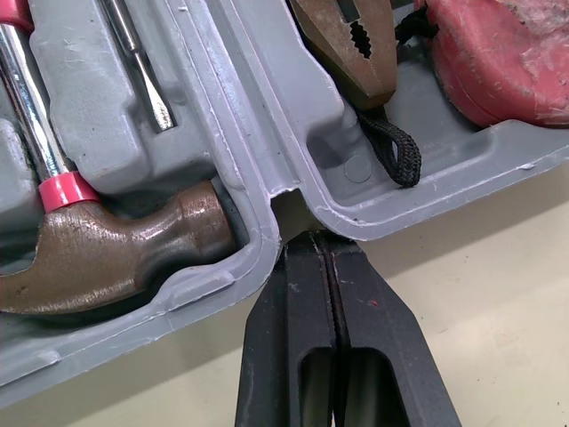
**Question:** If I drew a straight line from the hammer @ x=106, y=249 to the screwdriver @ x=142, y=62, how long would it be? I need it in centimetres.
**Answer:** My estimate is 5.1 cm.

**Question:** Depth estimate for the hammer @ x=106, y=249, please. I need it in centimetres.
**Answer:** Estimated at 8.3 cm.

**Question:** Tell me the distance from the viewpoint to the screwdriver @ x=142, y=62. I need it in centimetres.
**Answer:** Roughly 9.4 cm.

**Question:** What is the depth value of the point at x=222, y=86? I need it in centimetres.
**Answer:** 8.8 cm, roughly.

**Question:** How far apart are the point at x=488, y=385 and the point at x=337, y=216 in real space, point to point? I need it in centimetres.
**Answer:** ~7.0 cm

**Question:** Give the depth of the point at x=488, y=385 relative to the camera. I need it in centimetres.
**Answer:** Roughly 10.0 cm.

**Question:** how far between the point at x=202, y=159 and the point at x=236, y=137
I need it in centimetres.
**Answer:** ~1.3 cm

